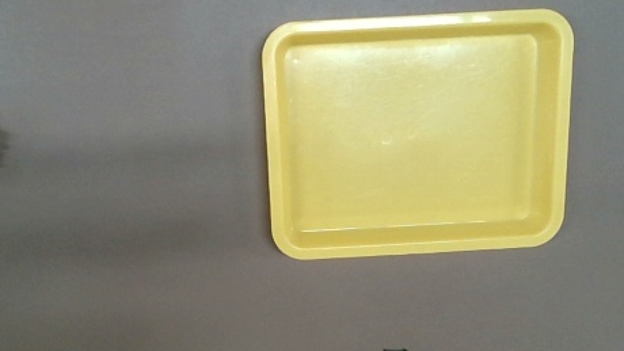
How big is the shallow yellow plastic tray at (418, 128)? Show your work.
Actual span ≈ 32.9 cm
Edges: (268, 142), (567, 126)
Span in the image = √((567 - 268)² + (142 - 126)²) = 299 px
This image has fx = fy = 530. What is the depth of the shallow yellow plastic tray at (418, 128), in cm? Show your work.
Depth = focal length × actual span / span in the image = 530 × 32.9 / 299 = 58.3 cm
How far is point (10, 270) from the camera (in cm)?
63.1
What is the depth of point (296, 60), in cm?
58.4
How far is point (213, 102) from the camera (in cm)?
59.2
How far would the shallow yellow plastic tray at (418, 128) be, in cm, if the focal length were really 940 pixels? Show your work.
Depth = focal length × actual span / span in the image = 940 × 32.9 / 299 = 103.4 cm
